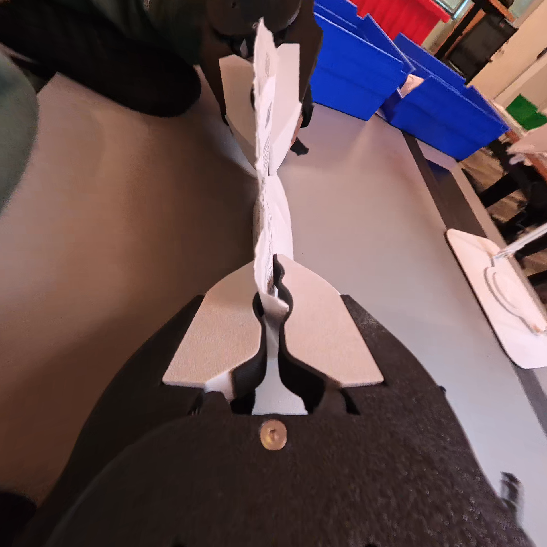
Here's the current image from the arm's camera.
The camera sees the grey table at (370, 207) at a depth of 13.2 in.
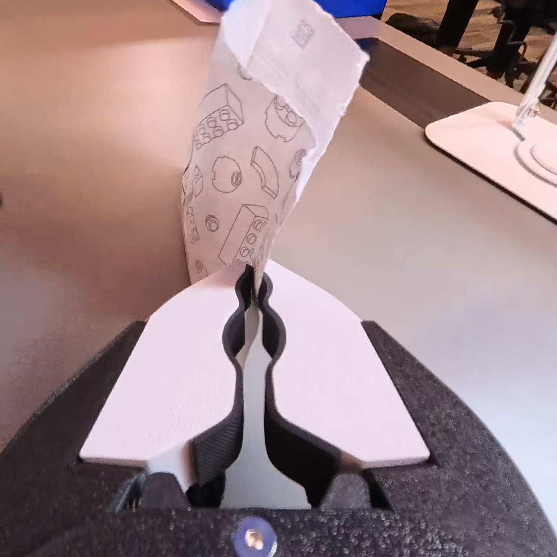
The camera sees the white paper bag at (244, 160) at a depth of 5.0 in.
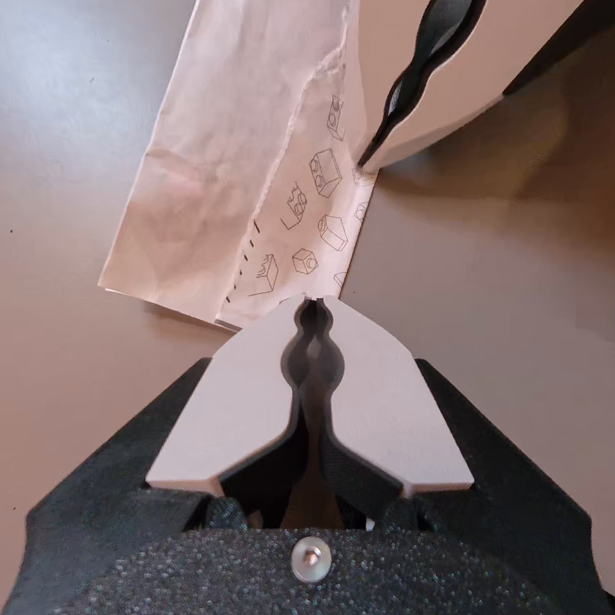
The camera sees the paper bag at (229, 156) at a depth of 5.0 in.
